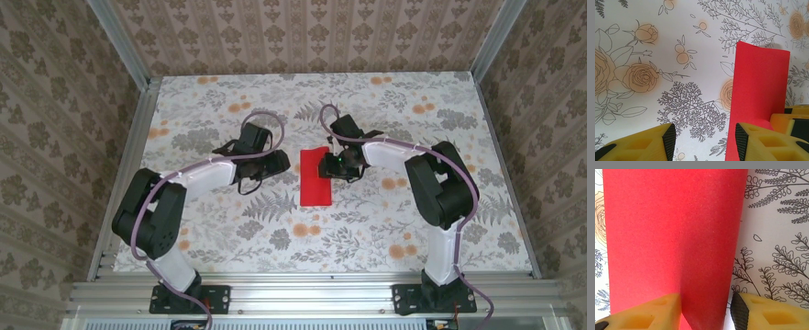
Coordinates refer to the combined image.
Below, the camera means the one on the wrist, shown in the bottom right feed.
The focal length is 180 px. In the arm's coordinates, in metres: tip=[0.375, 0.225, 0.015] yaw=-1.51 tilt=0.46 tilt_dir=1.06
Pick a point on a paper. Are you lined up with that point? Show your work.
Paper: at (674, 205)
Where the gripper would land: (709, 300)
Gap right in the picture ~ -0.018 m
Gap up in the picture ~ 0.049 m
Picture right, in the arm's axes = (cos(yaw), sin(yaw)) = (cos(-1.51), sin(-1.51)) = (0.061, -0.998)
Picture up, in the arm's axes = (-sin(yaw), cos(yaw)) = (0.998, 0.061)
Move = gap right * picture right + gap up * picture up = -0.018 * (0.061, -0.998) + 0.049 * (0.998, 0.061) = (0.048, 0.021) m
Goal = tip + move = (0.375, 0.225) + (0.048, 0.021) = (0.423, 0.246) m
Distance to move = sqrt(0.048**2 + 0.021**2) = 0.052 m
Lined up (within 0.02 m)? 0.052 >= 0.02, so no
